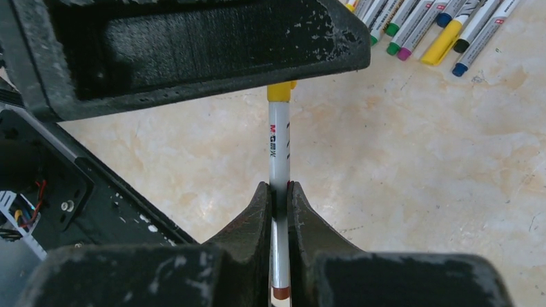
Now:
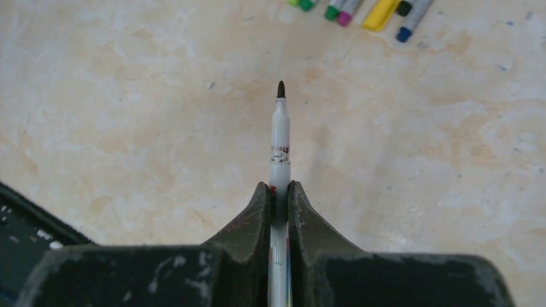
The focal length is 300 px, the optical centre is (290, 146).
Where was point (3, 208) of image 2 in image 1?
[117, 194]
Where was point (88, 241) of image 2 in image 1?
[174, 228]
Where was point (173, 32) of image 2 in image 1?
hidden
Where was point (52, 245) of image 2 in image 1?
[149, 228]
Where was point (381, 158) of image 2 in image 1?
[431, 179]
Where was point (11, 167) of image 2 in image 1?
[123, 163]
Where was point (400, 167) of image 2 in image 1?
[449, 189]
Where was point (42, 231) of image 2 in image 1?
[143, 216]
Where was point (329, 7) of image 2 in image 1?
[391, 44]
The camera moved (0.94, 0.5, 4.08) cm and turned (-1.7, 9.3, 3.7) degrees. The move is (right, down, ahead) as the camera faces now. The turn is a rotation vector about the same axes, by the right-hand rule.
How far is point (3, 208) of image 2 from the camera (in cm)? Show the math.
Match in image 1: (117, 194)
Lens distortion: small
Corrected for the turn = (117, 194) rotated by (1.7, -9.3, -3.7) degrees = (50, 204)
Disparity in x = 50 - 3 = 47 px
Pixels from centre = 50 - 290 = -240 px
Depth = (focal length * move right - pixels from centre * move ahead) / disparity = (300 * 0.94 - (-240) * 4.08) / 47 = (282 - (-979.2)) / 47 = 1261.2 / 47 = 26.8 cm
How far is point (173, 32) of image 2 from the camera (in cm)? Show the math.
Match in image 1: hidden, so can't triangulate
Estimated depth ~ 25.8 cm
